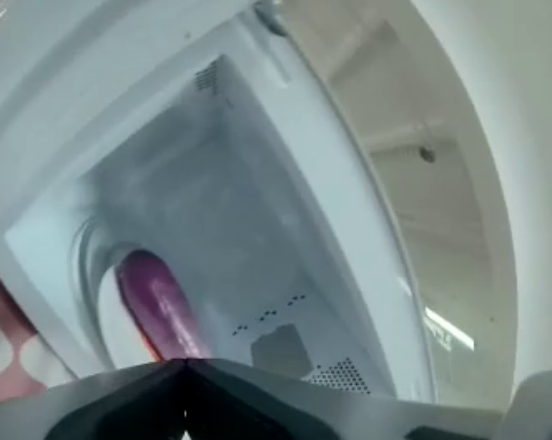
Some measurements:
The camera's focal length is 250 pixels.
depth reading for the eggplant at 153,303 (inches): 6.7
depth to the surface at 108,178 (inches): 9.7
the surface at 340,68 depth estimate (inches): 138.2
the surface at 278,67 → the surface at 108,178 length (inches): 9.2
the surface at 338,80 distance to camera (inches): 146.8
